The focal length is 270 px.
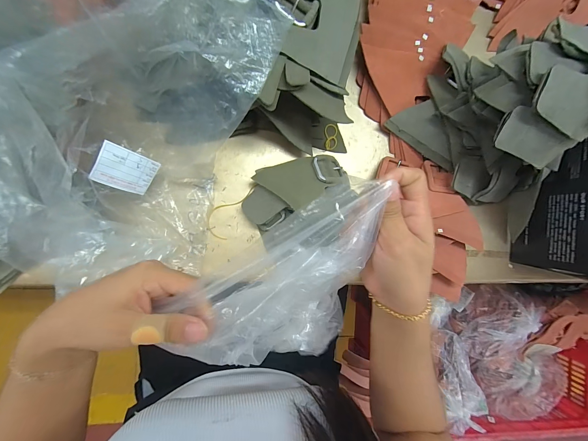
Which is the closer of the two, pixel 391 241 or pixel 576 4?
pixel 391 241

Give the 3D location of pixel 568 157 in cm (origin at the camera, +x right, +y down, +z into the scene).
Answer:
(37.0, -8.5, 35.8)

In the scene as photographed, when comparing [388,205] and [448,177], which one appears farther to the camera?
[448,177]

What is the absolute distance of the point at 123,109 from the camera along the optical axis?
0.958 feet

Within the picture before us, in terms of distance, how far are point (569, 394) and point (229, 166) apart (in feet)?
3.392

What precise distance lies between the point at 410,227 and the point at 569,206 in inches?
11.81

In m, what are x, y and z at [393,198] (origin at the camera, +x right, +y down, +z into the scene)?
(0.082, -0.018, 0.218)

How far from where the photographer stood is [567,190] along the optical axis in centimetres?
35.6

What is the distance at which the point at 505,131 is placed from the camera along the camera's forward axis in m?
0.291

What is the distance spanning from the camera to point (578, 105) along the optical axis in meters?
0.274

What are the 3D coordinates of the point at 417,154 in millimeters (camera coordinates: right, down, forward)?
(185, -100, 399)

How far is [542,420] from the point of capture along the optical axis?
66.0cm

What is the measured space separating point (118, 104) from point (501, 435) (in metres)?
0.973

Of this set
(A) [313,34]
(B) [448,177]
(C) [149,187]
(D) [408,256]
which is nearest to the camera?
(D) [408,256]

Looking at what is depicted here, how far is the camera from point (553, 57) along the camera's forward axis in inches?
10.83

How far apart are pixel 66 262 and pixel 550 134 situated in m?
0.527

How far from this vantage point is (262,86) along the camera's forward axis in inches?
10.33

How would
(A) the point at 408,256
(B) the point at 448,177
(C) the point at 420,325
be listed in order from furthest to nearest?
(B) the point at 448,177 → (C) the point at 420,325 → (A) the point at 408,256

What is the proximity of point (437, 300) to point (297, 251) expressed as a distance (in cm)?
48.6

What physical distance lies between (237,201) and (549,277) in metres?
0.466

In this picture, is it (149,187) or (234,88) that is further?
(149,187)

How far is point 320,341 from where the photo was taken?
30.3cm

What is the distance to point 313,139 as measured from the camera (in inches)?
14.94
